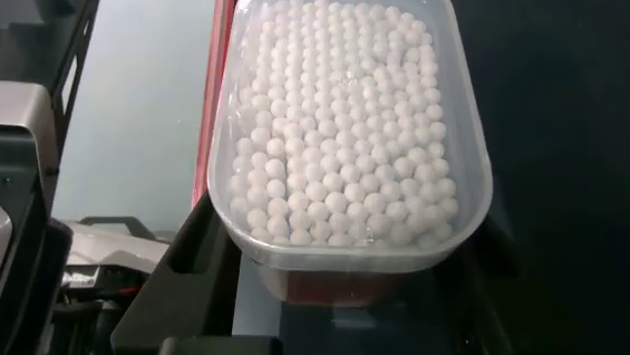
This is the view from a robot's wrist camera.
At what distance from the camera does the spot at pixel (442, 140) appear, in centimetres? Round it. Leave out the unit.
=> 9
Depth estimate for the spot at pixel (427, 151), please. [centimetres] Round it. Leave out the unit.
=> 9
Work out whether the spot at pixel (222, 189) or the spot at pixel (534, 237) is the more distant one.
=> spot at pixel (534, 237)
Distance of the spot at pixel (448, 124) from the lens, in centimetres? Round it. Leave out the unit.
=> 9
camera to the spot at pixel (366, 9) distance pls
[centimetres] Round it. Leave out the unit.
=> 11
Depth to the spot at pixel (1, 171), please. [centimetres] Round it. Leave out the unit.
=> 33
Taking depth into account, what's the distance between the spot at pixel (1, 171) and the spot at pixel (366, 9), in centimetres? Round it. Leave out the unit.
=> 38
